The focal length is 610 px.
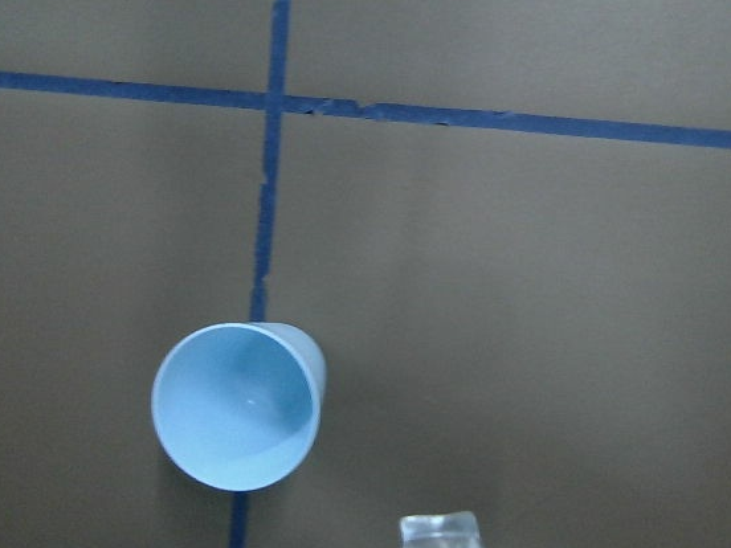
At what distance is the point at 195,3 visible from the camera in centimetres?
35.8

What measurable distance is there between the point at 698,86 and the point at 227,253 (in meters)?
0.281

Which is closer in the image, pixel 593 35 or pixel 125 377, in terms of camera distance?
pixel 593 35

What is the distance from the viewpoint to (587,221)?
33.8cm

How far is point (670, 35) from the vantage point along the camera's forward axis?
32.9 centimetres

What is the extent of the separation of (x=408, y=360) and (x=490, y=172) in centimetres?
11.7

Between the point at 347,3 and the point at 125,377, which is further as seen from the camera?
the point at 125,377

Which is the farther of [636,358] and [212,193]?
[212,193]

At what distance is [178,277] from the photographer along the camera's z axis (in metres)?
0.367

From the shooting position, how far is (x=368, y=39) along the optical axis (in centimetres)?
34.7

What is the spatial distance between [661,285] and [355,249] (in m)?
0.173

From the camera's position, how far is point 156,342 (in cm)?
37.0

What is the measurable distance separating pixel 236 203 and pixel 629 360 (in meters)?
0.242

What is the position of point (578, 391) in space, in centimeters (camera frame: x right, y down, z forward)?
(12.0, 6.6, 34.3)

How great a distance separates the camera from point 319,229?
35.6 cm

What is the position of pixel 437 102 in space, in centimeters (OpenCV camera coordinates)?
(4.1, -9.7, 34.5)

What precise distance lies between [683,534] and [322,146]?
301mm

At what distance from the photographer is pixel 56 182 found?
1.223 ft

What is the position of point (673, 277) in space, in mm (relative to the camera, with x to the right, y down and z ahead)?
(171, 2, 334)

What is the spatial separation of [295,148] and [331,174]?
0.025 metres

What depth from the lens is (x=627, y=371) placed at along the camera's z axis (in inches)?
13.35
